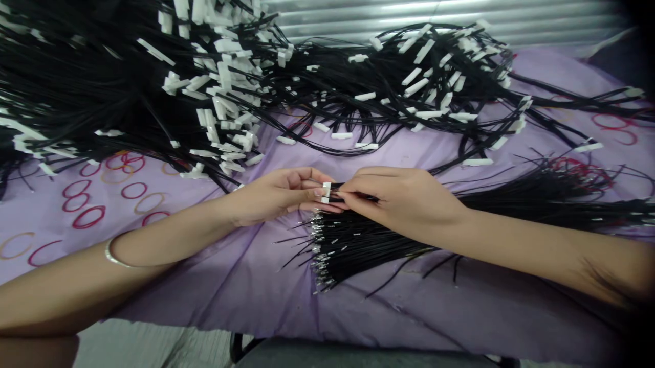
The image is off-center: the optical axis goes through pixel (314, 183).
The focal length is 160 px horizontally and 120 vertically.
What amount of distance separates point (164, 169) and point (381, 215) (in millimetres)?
320

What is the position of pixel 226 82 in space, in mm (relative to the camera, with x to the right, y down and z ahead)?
(-96, -147, 176)

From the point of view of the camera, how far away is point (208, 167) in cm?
24.1

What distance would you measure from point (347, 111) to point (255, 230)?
0.954ft

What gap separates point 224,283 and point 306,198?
0.477ft

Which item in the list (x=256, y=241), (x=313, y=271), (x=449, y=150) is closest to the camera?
(x=313, y=271)

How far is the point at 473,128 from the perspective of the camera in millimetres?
243

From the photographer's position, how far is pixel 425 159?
225 mm

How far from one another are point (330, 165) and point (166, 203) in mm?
231

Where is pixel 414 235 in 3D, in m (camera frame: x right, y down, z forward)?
(0.079, 0.054, 0.127)

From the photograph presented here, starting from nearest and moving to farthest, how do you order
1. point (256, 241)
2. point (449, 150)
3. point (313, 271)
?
point (313, 271) → point (256, 241) → point (449, 150)

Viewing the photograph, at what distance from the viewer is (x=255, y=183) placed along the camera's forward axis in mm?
162

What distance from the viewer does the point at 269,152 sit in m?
0.24

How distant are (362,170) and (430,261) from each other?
0.14 metres

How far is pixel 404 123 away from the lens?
0.838ft

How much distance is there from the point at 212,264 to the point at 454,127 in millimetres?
401

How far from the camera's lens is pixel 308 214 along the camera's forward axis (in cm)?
20.1

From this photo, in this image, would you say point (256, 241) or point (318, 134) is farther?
point (318, 134)

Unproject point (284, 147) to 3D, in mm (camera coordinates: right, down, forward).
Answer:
(-47, -75, 253)

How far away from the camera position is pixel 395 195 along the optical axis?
11.6 cm

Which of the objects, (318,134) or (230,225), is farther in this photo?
(318,134)

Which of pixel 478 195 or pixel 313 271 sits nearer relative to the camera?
pixel 313 271

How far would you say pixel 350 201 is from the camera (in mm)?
162
